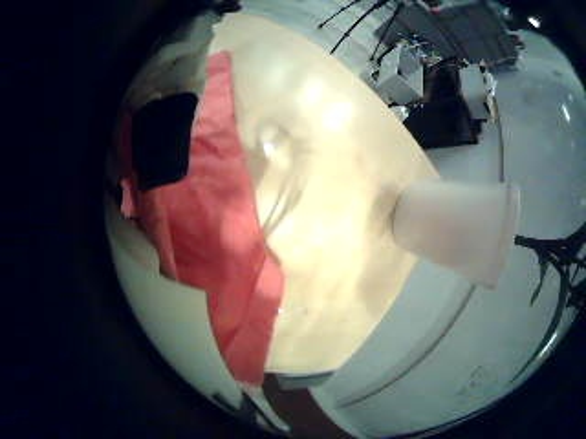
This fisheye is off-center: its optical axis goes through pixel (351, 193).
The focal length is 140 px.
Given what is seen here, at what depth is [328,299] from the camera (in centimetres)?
21.9

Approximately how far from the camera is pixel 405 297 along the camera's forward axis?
66.4 centimetres

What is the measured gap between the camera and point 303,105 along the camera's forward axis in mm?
166

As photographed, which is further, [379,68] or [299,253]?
[379,68]

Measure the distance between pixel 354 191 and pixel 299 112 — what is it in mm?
144

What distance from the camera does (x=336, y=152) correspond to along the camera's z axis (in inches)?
7.84

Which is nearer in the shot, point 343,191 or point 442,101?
point 343,191

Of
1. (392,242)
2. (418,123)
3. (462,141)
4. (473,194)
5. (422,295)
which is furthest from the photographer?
(418,123)

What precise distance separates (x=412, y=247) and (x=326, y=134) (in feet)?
0.80

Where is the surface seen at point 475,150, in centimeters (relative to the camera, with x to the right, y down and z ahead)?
(87.0, -29.9, 73.1)

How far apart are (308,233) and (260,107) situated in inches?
7.36

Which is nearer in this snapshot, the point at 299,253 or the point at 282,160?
the point at 282,160

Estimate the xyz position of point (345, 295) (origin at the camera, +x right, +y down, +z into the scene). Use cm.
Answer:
(-1.3, 20.6, 23.7)

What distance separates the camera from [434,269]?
2.057ft

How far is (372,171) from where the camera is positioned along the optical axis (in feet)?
0.77

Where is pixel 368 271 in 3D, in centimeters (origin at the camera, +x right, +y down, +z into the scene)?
(3.6, 16.2, 26.0)

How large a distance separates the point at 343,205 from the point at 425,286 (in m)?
0.77

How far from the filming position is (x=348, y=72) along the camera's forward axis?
0.626 feet

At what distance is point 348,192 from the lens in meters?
0.22

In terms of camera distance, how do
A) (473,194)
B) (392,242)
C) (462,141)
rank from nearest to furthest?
(473,194) → (392,242) → (462,141)

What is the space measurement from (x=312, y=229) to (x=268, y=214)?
65mm

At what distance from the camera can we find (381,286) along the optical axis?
287 millimetres

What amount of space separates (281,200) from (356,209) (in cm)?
11.7
